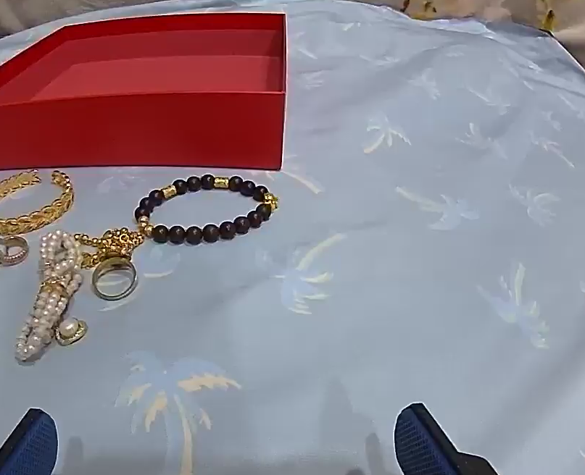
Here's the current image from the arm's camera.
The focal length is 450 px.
**Question:** How far from the camera would you say point (459, 387) is?
A. 24.5cm
B. 15.5cm
C. 38.8cm
D. 9.8cm
**Answer:** B

**Question:** Depth of point (364, 19) from the viewer?
A. 79.3cm
B. 51.5cm
**Answer:** B

**Question:** How far is point (442, 206) from me, looking through this camera?
A. 13.3cm
B. 25.0cm
**Answer:** B

**Question:** What's the straight distance from point (4, 357) over to point (87, 155)?
A. 14.1cm
B. 10.0cm
**Answer:** A

**Question:** Depth estimate for point (4, 357), please.
A. 29.2cm
B. 7.3cm
C. 58.3cm
D. 14.6cm
**Answer:** D

**Question:** what is distance of point (56, 22) to the camera
A. 79.0cm
B. 52.5cm
**Answer:** B

**Question:** Along the viewing direction, how far away is point (87, 155)?
A. 17.5cm
B. 49.2cm
C. 24.7cm
D. 34.9cm
**Answer:** C

